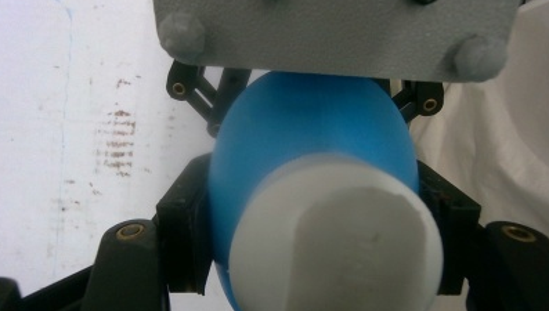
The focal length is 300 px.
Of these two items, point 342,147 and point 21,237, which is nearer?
point 342,147

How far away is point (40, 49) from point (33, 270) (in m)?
0.246

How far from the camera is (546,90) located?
13.05 inches

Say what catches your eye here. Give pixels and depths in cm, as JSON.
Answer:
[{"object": "white cap", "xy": [332, 242], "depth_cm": 5.5}]

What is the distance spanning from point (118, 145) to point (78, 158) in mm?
47

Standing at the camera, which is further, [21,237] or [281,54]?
[21,237]

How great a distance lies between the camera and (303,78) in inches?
3.23

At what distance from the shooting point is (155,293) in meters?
0.053

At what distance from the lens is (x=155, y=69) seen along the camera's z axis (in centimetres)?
32.2

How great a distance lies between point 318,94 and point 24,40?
383 mm

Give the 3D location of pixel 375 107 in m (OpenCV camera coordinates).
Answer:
(0.028, -0.013, 0.082)

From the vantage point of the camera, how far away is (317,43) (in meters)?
0.061

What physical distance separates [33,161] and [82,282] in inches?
13.48

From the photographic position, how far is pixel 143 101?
12.75 inches

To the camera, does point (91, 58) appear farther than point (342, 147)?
Yes

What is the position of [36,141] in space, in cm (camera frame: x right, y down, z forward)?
(-26.1, -1.5, 32.4)

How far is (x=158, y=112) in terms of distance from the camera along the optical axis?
32.5 centimetres

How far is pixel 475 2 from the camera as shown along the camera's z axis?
2.20 inches
